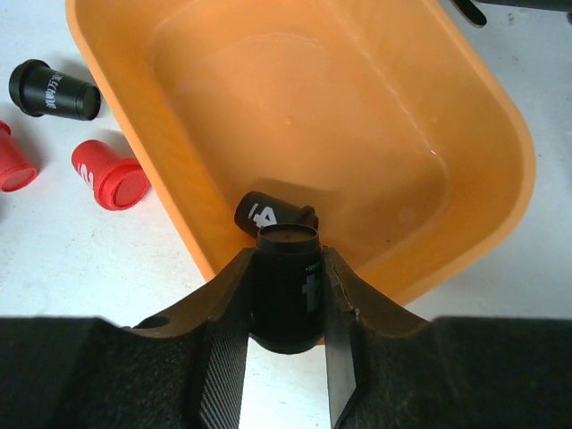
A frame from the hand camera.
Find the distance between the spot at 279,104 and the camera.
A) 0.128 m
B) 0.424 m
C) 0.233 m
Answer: C
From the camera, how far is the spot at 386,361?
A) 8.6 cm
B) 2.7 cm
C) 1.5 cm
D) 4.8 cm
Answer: D
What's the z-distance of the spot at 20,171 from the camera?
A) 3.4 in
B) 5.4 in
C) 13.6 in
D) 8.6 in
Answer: D
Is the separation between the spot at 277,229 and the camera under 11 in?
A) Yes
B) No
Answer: A
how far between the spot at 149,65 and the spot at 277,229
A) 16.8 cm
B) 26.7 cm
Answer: A
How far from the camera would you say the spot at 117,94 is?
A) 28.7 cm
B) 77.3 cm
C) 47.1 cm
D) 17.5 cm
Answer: D
